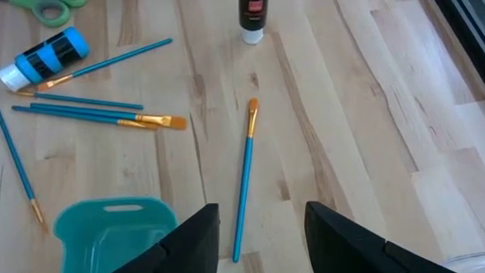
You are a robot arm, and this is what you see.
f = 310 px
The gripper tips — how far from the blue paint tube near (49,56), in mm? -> About 362 mm straight-line.
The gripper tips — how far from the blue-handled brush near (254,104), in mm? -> About 266 mm straight-line.
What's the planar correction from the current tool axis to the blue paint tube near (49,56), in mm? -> You'd move 230 mm to the left and 51 mm up.
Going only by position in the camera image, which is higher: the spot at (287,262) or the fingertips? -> In the camera image, the fingertips appear higher than the spot at (287,262).
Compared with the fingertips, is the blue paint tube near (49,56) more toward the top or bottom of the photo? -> The blue paint tube near (49,56) is nearer the top of the photo than the fingertips.
